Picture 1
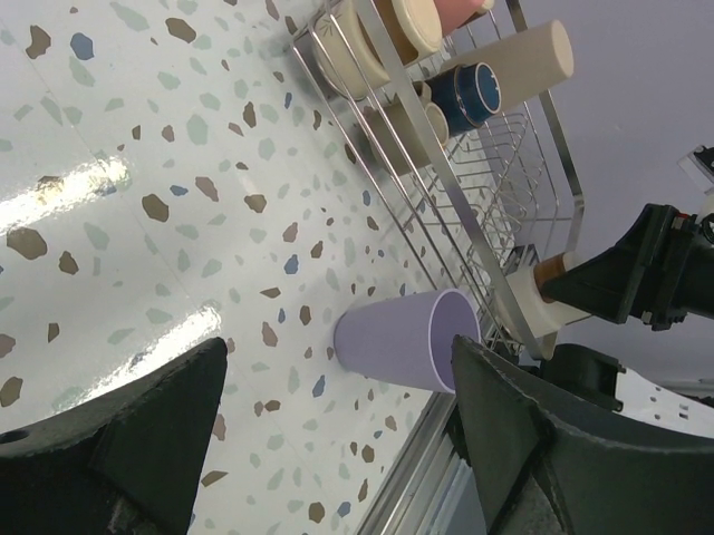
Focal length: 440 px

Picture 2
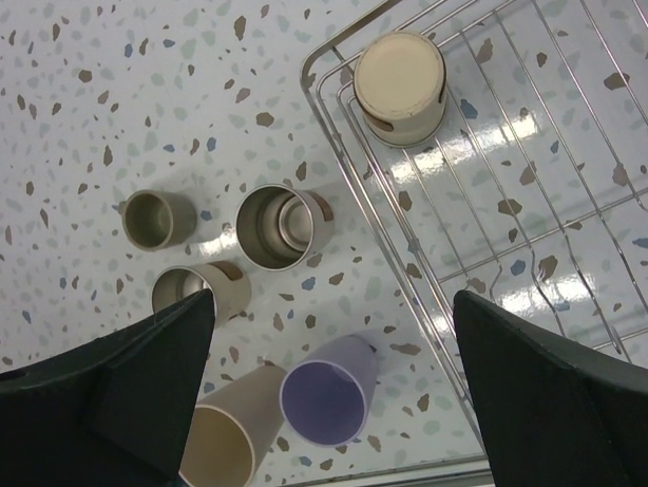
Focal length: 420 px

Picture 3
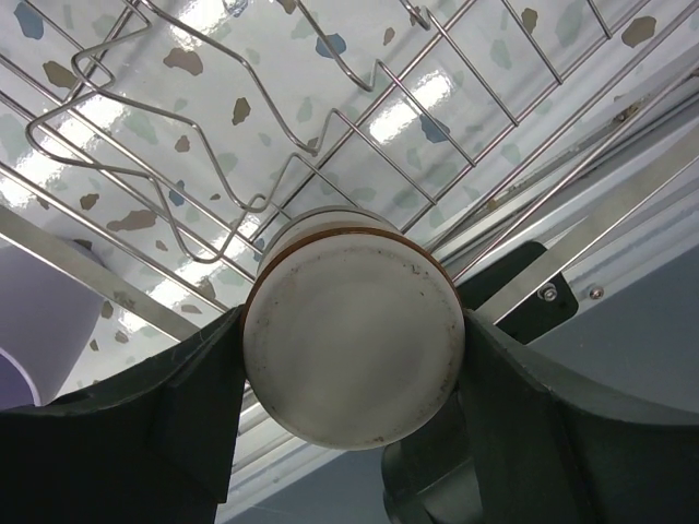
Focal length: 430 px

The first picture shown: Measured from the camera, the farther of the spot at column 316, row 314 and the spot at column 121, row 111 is the spot at column 316, row 314.
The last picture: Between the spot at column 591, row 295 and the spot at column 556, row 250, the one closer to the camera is the spot at column 556, row 250.
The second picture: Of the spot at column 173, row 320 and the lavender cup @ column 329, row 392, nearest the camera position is the spot at column 173, row 320.
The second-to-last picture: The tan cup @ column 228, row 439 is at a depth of 414 mm.
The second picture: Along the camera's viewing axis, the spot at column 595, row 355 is 85 mm out.
